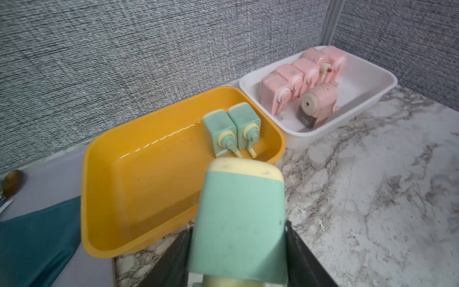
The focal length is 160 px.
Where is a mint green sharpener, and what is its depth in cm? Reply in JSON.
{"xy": [238, 248], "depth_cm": 7.0}
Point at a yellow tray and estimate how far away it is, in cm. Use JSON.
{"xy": [147, 160], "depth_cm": 36.3}
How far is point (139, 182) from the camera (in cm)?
33.3
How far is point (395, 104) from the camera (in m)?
0.44
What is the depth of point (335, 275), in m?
0.24
